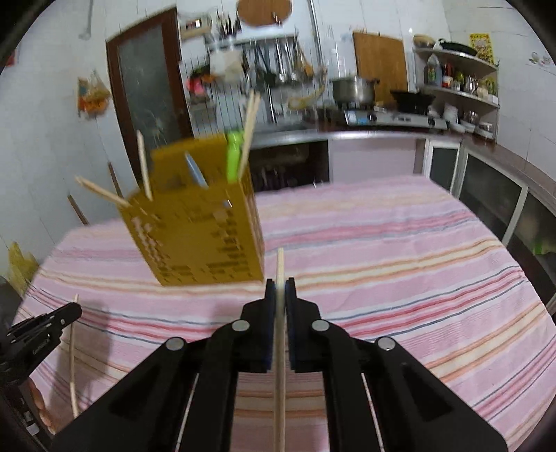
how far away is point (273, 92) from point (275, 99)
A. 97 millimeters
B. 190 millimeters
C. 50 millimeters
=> C
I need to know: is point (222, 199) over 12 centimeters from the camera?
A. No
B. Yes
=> B
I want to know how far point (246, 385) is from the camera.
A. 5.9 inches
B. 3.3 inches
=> A
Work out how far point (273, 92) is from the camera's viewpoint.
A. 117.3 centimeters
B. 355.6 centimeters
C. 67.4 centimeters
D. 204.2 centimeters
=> A
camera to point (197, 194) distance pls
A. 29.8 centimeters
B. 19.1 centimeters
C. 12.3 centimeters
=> B
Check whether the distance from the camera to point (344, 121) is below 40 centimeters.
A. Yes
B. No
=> B
